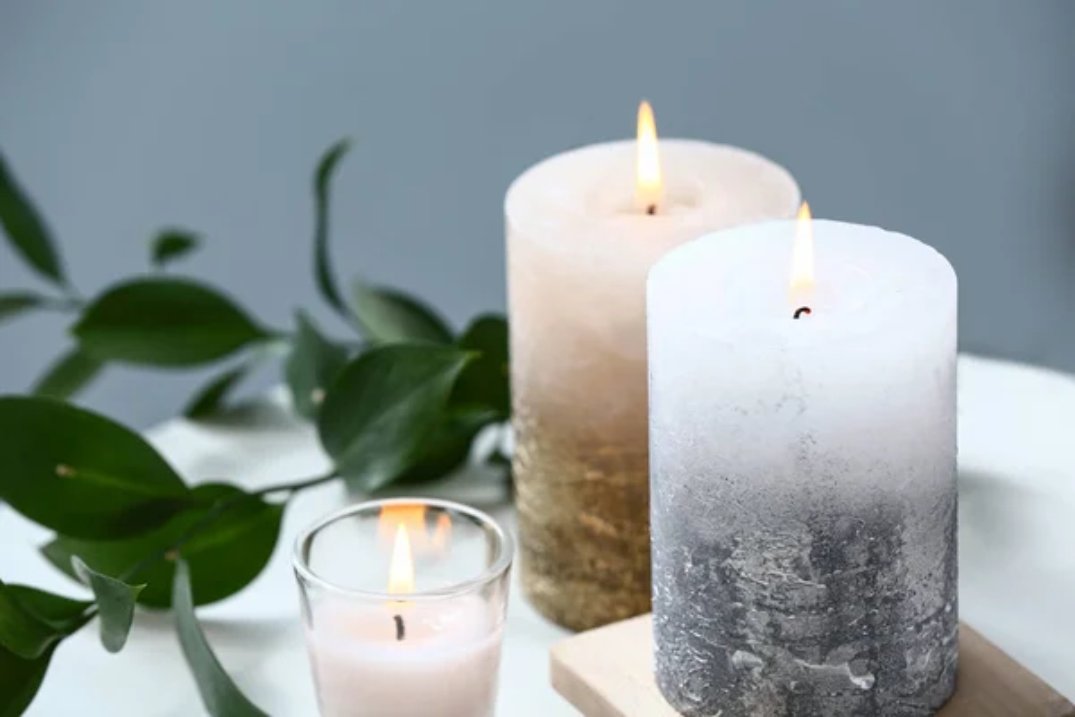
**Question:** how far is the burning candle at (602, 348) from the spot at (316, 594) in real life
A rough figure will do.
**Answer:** 0.09 m

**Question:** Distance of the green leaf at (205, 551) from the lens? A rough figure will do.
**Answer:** 0.70 m

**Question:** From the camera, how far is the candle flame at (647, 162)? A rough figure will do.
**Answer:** 0.66 m

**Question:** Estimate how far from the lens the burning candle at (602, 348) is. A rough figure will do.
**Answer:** 0.65 m

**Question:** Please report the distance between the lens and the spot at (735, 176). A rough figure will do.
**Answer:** 0.67 m

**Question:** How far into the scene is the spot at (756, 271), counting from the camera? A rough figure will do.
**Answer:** 0.59 m

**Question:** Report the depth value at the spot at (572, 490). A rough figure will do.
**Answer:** 0.67 m

